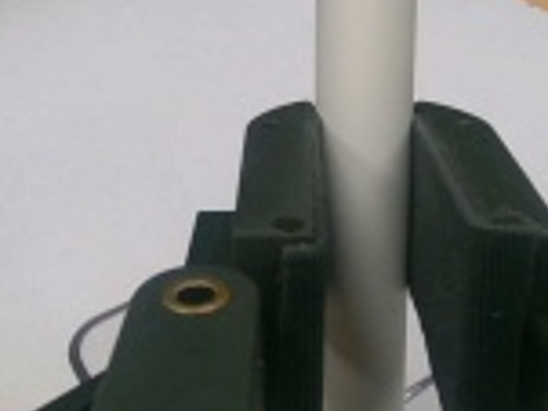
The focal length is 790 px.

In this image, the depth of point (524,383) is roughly 77 mm.
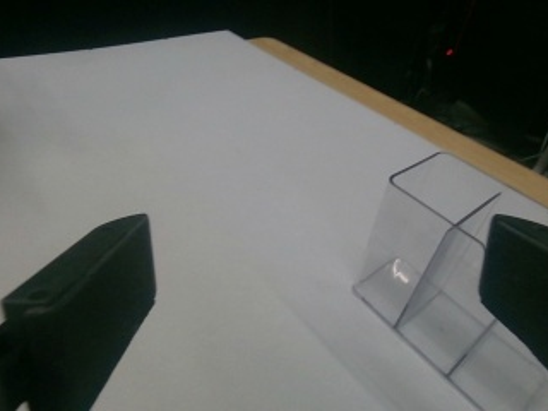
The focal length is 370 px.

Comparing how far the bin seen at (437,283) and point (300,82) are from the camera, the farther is point (300,82).
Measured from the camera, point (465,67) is 1926 mm away.
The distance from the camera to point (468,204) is 234 mm.
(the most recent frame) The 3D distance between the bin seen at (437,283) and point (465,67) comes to 2087 mm.
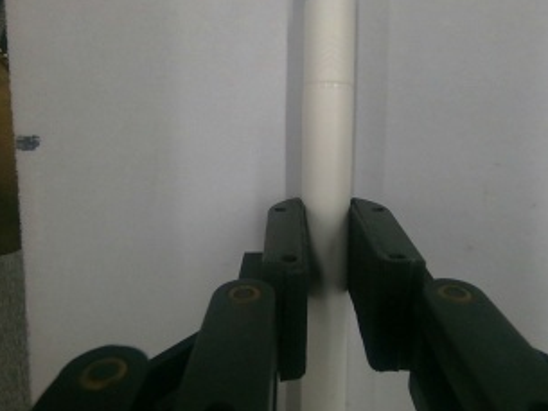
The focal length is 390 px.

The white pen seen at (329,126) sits 85 mm from the camera.
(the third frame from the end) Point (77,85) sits 397 mm from the camera.
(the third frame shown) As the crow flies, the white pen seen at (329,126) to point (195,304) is 62 mm.
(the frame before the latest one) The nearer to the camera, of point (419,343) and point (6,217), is point (419,343).
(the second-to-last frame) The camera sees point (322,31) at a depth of 1568 mm.
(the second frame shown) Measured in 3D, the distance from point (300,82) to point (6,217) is 414 mm.
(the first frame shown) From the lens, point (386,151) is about 95 mm away.
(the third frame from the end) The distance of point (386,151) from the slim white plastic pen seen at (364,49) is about 13 mm.
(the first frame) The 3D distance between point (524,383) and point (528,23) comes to 390 mm.
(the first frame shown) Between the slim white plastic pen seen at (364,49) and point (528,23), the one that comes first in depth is the slim white plastic pen seen at (364,49).
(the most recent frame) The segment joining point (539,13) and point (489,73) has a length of 21 mm.
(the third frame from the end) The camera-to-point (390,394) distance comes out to 102 mm.
